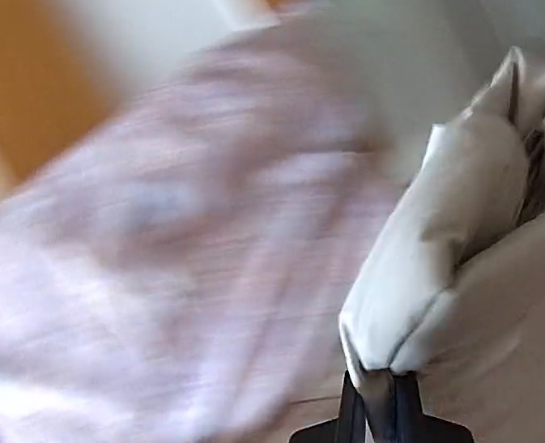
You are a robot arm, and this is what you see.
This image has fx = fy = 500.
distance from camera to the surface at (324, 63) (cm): 50.4
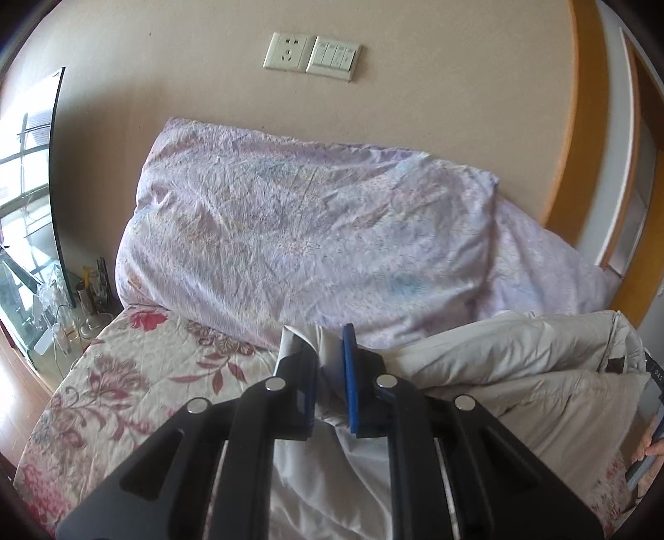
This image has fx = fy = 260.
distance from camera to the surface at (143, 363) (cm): 27.0
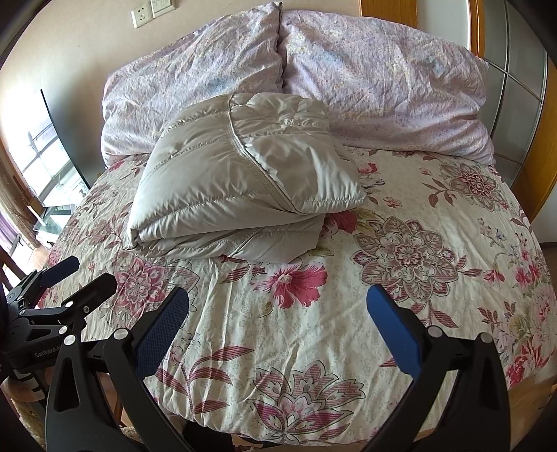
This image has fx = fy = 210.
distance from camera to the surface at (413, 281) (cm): 21.5
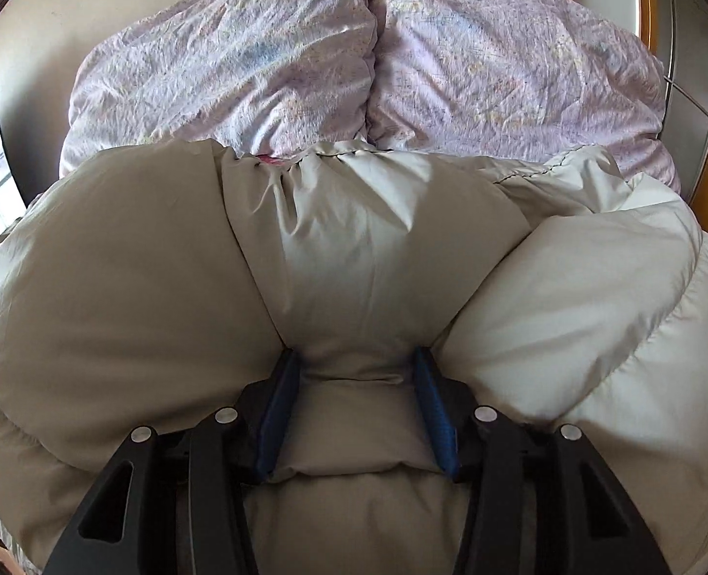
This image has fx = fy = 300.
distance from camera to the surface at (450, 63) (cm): 27.7
